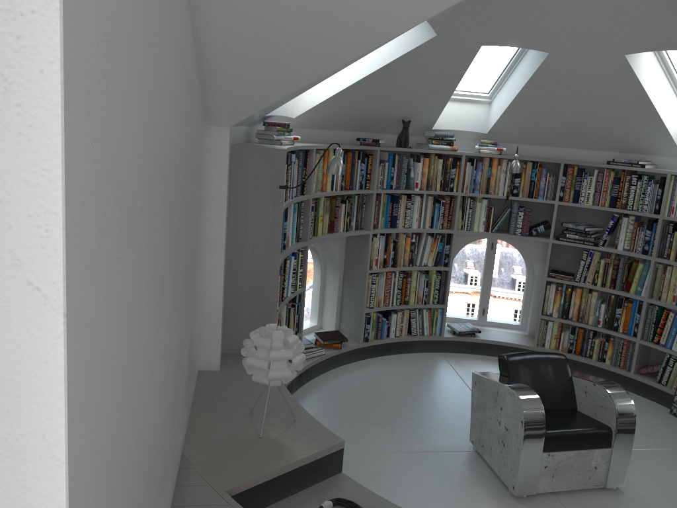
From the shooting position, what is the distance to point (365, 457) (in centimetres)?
404

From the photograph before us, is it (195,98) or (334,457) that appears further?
(334,457)

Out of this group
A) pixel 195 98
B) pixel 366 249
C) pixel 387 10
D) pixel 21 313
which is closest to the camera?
pixel 21 313

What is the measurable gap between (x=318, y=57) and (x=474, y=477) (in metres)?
2.92

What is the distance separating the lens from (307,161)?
456 centimetres

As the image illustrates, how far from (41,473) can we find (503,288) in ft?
108

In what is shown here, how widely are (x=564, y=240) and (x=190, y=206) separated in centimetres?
421

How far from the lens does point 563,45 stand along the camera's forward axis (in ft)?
15.1

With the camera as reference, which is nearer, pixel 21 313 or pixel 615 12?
pixel 21 313

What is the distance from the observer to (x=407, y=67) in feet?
15.1

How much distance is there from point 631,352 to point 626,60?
8.70ft

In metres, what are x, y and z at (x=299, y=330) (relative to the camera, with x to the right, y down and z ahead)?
(-0.33, 0.78, 4.87)

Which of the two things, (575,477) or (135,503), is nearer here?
(135,503)

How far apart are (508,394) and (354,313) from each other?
2.12 meters

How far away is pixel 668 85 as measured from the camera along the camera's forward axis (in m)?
4.91

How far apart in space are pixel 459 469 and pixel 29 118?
386 cm

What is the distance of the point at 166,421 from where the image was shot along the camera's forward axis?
2.06 m

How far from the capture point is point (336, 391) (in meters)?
4.98

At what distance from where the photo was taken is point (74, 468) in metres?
0.89

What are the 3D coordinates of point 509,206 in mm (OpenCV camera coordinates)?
(1766, -314, 6056)

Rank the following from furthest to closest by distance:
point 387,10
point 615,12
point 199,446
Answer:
point 615,12 → point 199,446 → point 387,10

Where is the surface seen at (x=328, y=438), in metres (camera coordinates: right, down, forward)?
(-0.05, 1.01, 2.93)

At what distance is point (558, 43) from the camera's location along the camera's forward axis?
4.58 m
